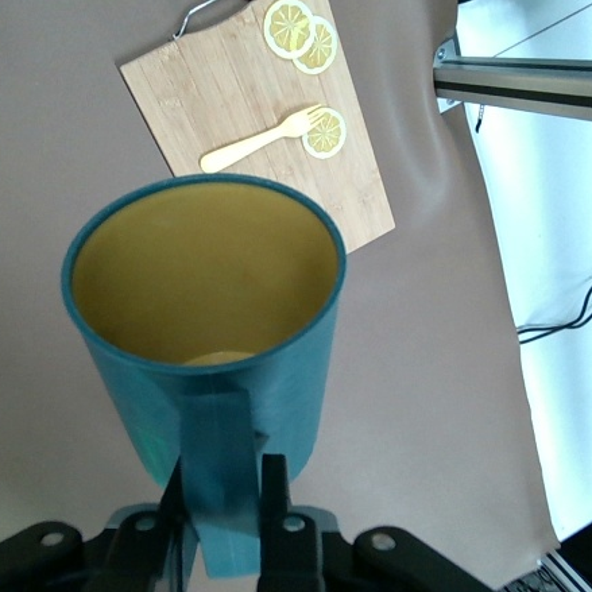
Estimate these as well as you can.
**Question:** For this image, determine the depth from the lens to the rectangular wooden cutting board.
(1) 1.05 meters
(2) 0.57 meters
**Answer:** (2)

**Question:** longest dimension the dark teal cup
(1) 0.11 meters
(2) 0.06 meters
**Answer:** (1)

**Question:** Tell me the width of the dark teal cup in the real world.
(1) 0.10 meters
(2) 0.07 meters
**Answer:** (2)

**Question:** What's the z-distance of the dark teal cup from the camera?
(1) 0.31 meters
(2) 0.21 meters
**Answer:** (2)

